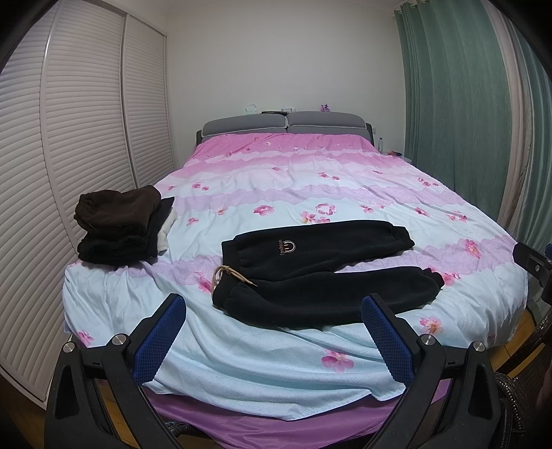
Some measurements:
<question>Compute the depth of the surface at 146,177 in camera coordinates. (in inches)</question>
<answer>I'd say 69.6in.</answer>
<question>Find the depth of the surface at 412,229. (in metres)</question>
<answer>Somewhere near 0.572m.</answer>
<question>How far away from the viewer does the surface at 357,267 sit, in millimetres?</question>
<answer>It's roughly 483mm from the lens.</answer>
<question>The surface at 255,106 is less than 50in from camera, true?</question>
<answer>No</answer>
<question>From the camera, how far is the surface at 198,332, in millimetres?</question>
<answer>Around 319mm.</answer>
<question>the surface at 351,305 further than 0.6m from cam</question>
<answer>No</answer>
